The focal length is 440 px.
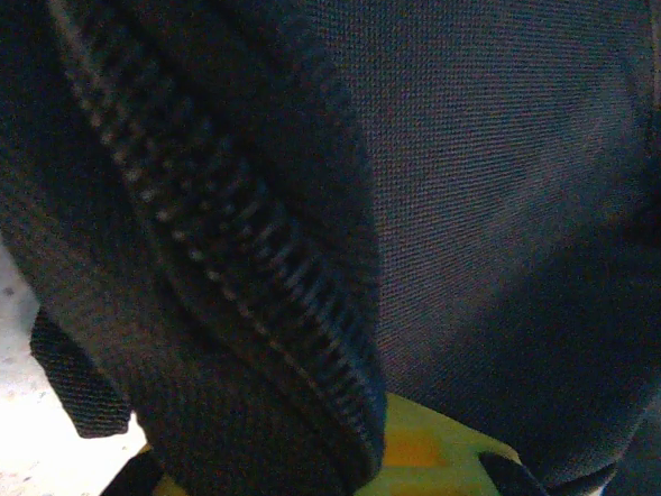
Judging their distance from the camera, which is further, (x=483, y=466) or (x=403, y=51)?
(x=403, y=51)

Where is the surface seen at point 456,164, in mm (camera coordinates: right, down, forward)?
(43, -28, 149)

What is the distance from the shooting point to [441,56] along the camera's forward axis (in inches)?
5.34

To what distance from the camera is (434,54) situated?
0.134 m

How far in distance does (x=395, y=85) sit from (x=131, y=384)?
0.109 m

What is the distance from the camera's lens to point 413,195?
143 millimetres

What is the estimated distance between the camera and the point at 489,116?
15.3 cm

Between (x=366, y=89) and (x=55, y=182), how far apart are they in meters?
0.094

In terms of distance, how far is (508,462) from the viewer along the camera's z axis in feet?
0.201

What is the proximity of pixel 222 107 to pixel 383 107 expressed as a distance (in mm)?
91

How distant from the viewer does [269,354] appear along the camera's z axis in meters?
0.050

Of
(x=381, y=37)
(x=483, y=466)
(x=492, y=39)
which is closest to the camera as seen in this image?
(x=483, y=466)

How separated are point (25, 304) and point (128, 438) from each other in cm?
4.9

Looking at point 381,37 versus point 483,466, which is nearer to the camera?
point 483,466

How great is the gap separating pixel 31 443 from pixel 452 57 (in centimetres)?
16.0

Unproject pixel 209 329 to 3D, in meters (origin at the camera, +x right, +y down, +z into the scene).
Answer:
(-0.014, 0.009, 0.050)

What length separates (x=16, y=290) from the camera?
9.5 cm

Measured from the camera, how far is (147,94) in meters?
0.045

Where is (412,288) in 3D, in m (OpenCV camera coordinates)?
(0.028, 0.014, 0.153)

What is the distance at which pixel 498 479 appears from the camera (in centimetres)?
5.7

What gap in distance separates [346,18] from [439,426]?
10.2 cm

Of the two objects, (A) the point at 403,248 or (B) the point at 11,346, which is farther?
(A) the point at 403,248

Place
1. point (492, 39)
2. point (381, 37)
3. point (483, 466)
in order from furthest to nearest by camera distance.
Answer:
point (492, 39) → point (381, 37) → point (483, 466)
